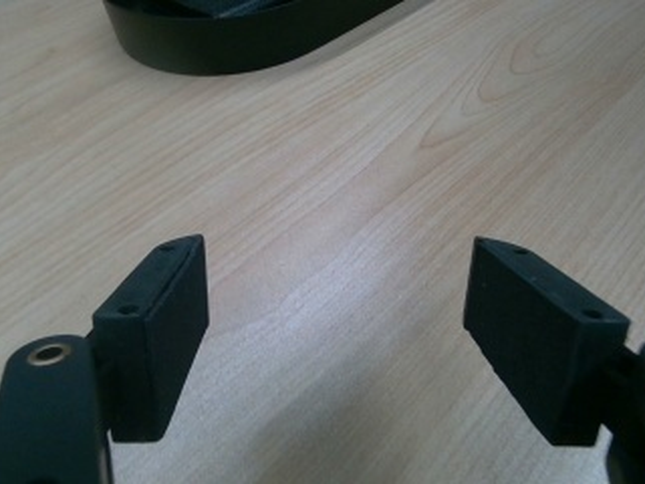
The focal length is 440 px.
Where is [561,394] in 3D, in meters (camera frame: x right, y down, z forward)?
(0.038, 0.024, 0.072)

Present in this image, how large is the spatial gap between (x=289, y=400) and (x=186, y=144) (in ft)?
0.423

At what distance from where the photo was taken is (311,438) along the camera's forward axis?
0.122 m

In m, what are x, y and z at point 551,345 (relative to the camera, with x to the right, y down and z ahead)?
(0.038, 0.017, 0.074)

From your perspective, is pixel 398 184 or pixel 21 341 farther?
pixel 398 184

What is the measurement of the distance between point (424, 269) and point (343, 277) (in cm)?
2.8

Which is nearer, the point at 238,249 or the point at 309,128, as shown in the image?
the point at 238,249

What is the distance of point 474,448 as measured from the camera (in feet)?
0.394

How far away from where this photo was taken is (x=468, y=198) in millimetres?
175

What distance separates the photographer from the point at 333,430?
4.86 inches

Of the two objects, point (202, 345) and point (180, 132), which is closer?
point (202, 345)

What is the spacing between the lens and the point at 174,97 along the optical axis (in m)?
0.223

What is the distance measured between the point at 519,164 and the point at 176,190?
0.144m

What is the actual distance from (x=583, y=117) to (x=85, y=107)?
242 millimetres

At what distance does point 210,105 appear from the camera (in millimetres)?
218

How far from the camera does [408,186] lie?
180 mm

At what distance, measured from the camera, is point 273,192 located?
18.0 centimetres

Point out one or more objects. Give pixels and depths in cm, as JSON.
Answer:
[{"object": "tray", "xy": [242, 39], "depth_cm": 22.0}]
